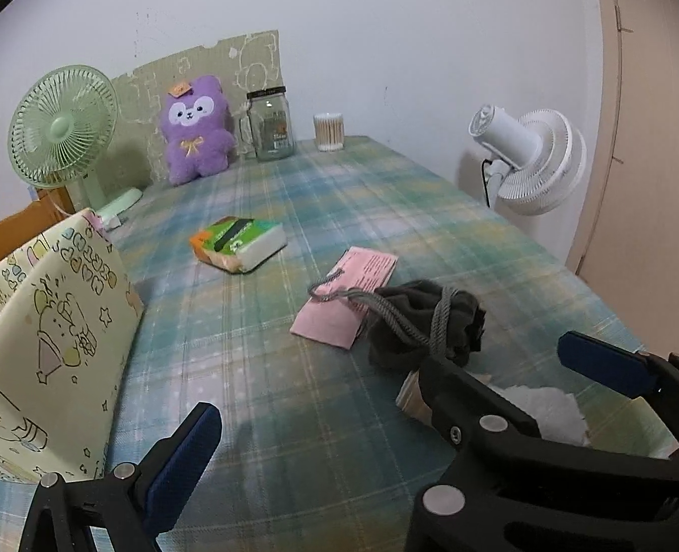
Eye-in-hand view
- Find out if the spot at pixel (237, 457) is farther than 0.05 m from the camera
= Yes.
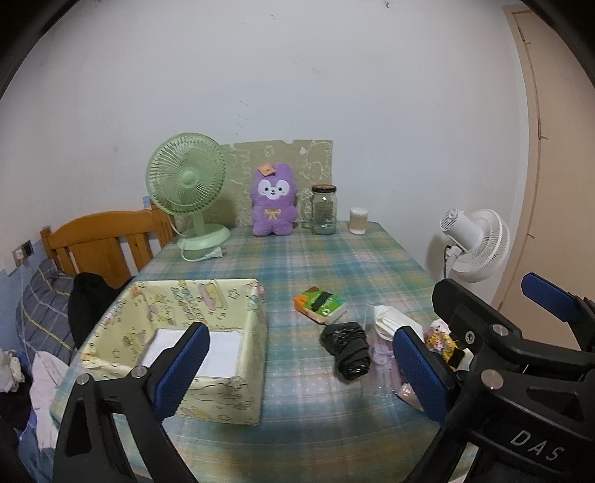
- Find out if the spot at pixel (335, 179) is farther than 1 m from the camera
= No.
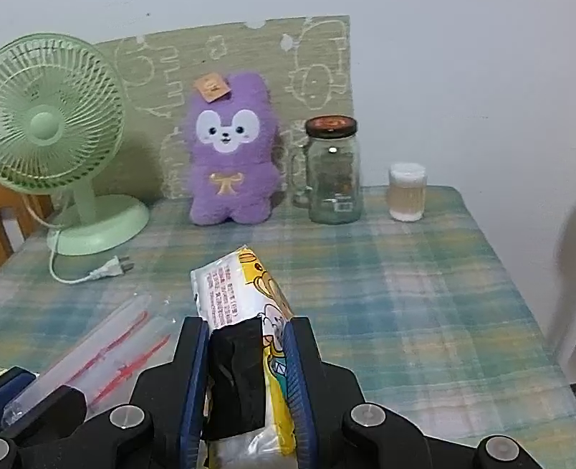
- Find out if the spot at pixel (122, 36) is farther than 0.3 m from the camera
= Yes.
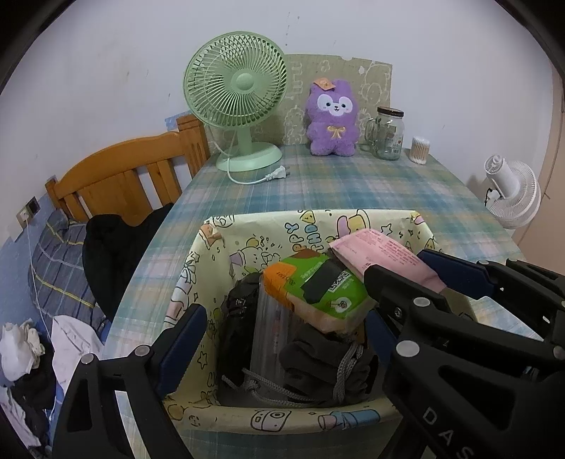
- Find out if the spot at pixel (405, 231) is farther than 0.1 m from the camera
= Yes.
